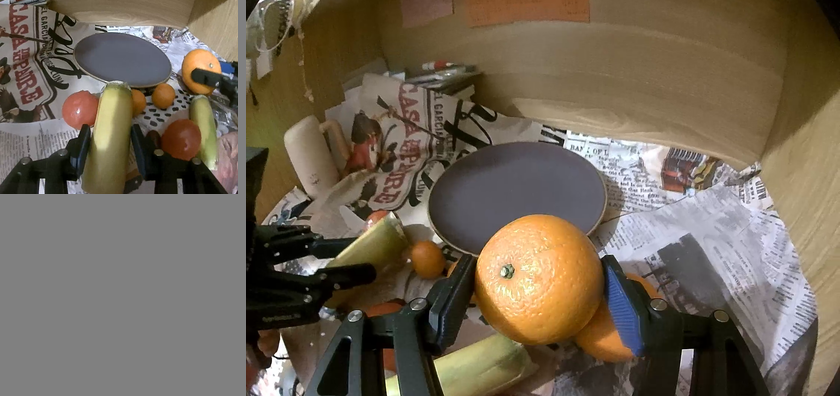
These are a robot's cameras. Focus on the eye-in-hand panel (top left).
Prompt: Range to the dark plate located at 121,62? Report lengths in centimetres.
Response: It's roughly 24.3 cm from the lens.

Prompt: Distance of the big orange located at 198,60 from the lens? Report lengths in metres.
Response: About 0.148 m from the camera.

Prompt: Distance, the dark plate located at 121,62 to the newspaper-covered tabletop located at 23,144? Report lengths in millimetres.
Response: Around 213 mm.

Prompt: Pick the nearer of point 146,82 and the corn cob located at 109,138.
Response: Closer: the corn cob located at 109,138

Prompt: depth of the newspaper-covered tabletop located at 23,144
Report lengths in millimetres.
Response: Approximately 111 mm.

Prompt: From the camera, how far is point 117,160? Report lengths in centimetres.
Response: 9.1 cm, roughly.

